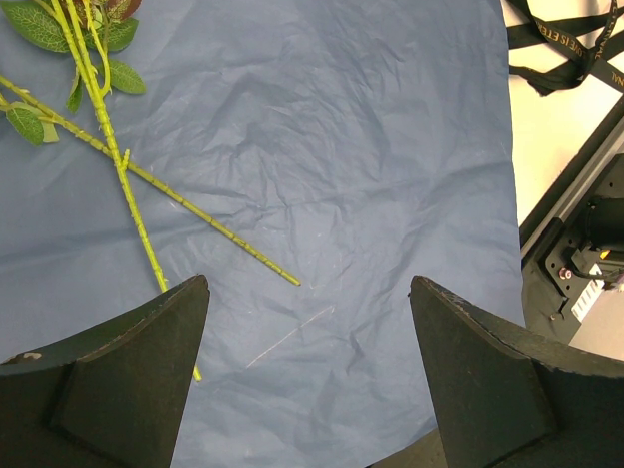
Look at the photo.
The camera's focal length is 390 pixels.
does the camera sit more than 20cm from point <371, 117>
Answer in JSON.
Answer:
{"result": true}
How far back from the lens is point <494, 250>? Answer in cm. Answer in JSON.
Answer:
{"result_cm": 43.1}
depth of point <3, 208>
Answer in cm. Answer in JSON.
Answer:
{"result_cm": 27.0}
